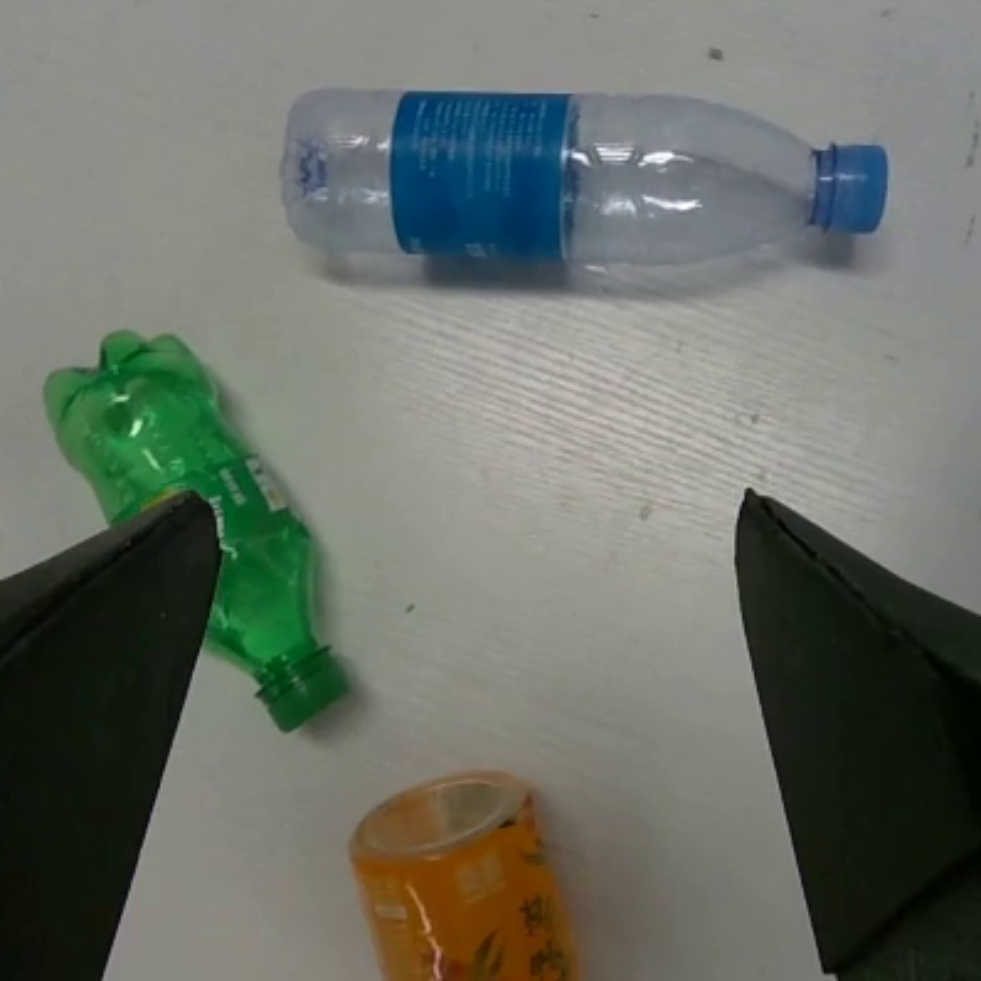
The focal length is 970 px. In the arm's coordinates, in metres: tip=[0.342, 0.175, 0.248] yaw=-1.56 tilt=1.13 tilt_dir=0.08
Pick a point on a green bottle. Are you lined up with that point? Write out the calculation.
Green bottle: pixel (139, 425)
Where the gripper would land, going straight down: (577, 594)
Error right in the image ≈ -0.161 m
Error up in the image ≈ 0.059 m
Image right, in the arm's axes = (cos(yaw), sin(yaw)) = (cos(-1.56), sin(-1.56)) = (0.011, -1.000)
Image up, in the arm's axes = (-sin(yaw), cos(yaw)) = (1.000, 0.011)
Move = error right × image right + error up × image up = -0.161 × (0.011, -1.000) + 0.059 × (1.000, 0.011) = (0.057, 0.162) m
Target = tip + move = (0.342, 0.175) + (0.057, 0.162) = (0.399, 0.337) m
Length of the move = √(0.057² + 0.162²) = 0.172 m
Lined up (within 0.02 m)? 0.172 ≥ 0.02, so no
